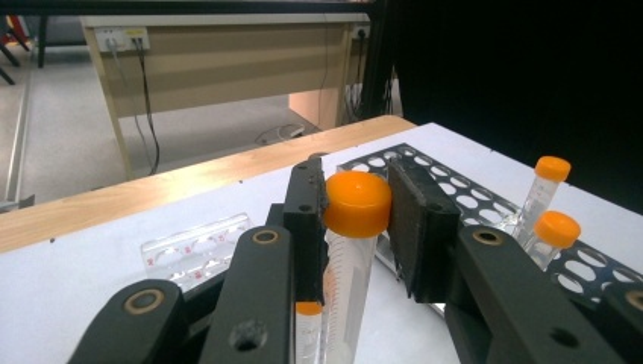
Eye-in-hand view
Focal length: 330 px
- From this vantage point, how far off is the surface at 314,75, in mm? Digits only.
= 1715
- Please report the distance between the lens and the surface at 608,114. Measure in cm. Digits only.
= 87.7
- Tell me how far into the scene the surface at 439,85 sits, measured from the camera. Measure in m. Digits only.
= 1.331
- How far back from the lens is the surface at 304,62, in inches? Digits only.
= 65.1
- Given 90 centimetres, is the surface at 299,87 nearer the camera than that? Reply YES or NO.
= NO
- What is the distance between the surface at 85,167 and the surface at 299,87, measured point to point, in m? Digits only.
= 1.157
